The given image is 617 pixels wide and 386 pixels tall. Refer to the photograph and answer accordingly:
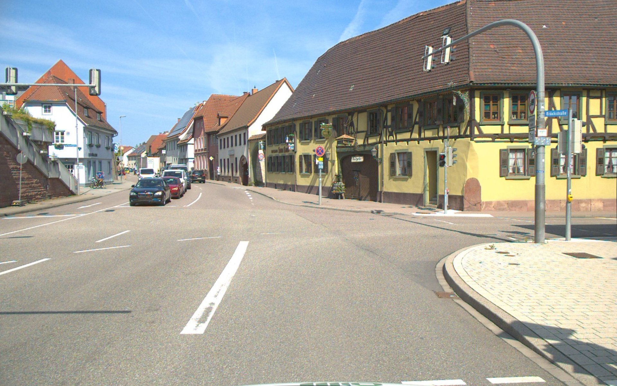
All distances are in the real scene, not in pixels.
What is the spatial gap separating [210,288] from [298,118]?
114 feet

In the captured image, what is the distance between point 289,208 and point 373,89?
1112 centimetres

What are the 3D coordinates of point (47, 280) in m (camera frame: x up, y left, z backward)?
(-1.41, 4.32, -8.41)

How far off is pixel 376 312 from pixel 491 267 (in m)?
3.89

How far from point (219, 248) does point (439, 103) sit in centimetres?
1983

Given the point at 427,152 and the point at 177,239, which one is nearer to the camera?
the point at 177,239

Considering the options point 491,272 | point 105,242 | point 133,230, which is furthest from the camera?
point 133,230

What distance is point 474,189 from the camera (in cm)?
2802

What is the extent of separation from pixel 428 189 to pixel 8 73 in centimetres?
2176

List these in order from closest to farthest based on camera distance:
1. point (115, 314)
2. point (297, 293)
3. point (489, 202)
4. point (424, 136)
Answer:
point (115, 314) < point (297, 293) < point (489, 202) < point (424, 136)

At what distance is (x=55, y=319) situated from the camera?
19.6 ft

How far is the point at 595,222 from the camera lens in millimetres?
22184

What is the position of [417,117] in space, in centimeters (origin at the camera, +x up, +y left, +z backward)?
(414, -623, -3112)

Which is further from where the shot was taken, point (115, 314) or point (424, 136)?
point (424, 136)

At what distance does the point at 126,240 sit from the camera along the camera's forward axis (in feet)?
47.4

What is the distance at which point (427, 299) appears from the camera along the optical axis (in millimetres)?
7247

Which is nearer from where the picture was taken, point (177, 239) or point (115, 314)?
point (115, 314)

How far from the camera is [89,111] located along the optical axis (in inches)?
2089

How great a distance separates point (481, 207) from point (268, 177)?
27.3 meters

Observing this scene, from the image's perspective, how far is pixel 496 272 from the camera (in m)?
8.83

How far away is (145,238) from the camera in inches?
593

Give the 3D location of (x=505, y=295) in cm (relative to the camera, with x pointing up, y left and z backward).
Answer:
(-137, -263, -711)

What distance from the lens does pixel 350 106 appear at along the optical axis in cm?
3714
